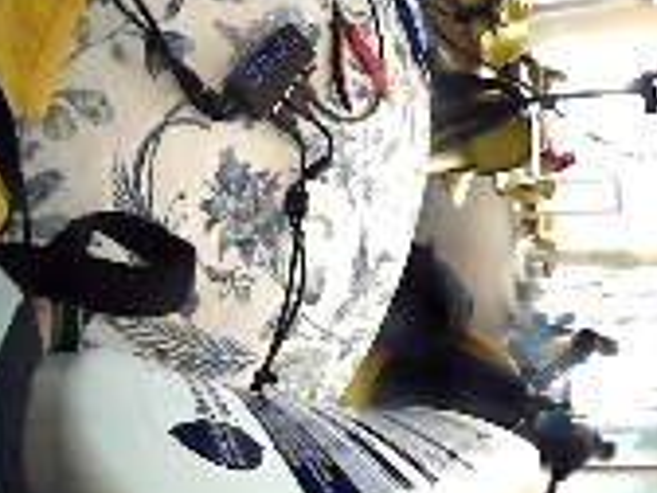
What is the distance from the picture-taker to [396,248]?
37.0cm

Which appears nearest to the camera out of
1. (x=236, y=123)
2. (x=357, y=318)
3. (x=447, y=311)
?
(x=236, y=123)

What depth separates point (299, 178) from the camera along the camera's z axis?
258 mm

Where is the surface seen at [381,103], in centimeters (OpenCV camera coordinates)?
(5.8, -17.7, 33.7)

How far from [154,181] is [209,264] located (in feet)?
0.212

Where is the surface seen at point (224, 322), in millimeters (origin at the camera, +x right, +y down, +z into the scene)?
(-77, 55, 218)

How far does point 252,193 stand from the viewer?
228 millimetres

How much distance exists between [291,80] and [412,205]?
0.793 feet

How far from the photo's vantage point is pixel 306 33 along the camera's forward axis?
0.245 meters

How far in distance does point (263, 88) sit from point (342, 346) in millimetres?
251

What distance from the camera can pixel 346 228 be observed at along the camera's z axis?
302 mm

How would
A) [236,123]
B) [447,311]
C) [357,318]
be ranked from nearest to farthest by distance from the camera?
1. [236,123]
2. [357,318]
3. [447,311]

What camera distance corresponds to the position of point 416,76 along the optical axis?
39.7 centimetres

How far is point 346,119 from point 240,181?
0.133m

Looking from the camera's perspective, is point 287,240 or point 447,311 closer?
point 287,240

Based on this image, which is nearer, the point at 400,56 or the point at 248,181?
the point at 248,181

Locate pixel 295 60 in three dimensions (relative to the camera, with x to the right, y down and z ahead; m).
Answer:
(-0.036, -0.152, 0.224)

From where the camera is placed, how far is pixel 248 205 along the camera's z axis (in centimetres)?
22.7

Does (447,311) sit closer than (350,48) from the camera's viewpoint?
No

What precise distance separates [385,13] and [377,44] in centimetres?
6.3

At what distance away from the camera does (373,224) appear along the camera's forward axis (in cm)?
33.5

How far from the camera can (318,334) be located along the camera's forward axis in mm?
284

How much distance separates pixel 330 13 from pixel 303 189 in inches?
7.76
